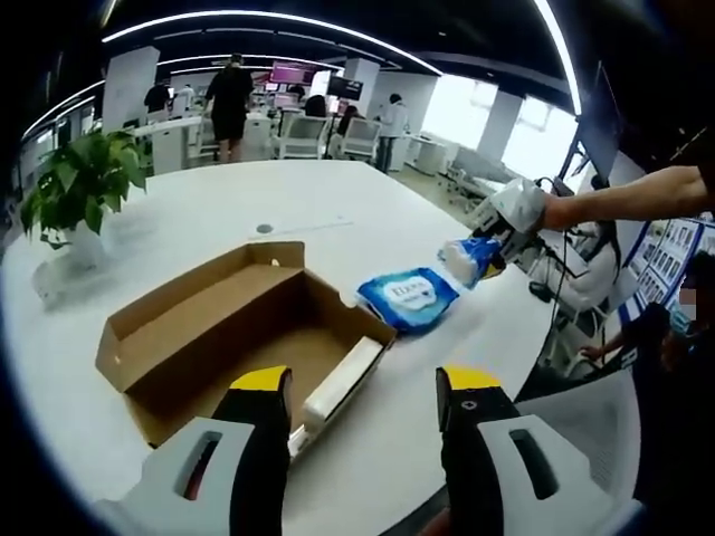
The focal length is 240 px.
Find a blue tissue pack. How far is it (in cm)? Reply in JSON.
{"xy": [410, 298], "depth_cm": 39.9}
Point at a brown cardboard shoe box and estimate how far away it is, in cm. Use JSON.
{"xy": [247, 312], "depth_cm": 25.1}
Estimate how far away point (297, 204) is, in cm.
64.8
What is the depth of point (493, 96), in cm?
354.5
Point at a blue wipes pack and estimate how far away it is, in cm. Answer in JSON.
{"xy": [467, 257], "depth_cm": 36.2}
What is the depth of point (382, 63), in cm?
480.8
